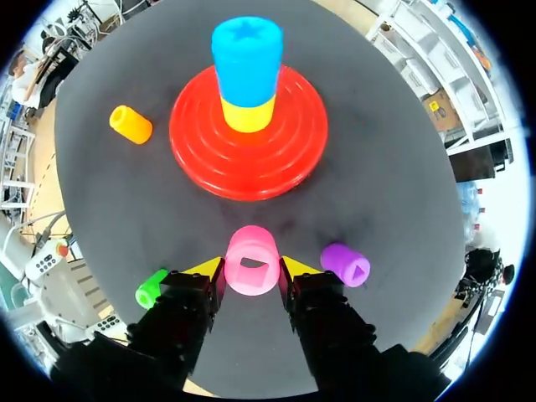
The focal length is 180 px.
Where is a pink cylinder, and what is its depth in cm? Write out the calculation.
Position in the image: (252, 242)
Opposite edges: (225, 260), (278, 260)
Apparent size = 278 - 225 = 53 px
True size ≈ 3.1 cm
Distance from the camera = focal length · true size / apparent size = 180 · 3.1 / 53 = 10.5 cm
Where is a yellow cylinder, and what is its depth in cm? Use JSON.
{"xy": [127, 121], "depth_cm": 13.5}
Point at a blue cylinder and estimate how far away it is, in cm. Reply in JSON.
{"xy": [255, 83], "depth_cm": 9.0}
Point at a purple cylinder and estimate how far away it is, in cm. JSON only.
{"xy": [348, 264], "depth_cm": 13.0}
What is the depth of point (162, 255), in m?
0.175
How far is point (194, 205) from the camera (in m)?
0.178
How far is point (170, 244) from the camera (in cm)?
17.6
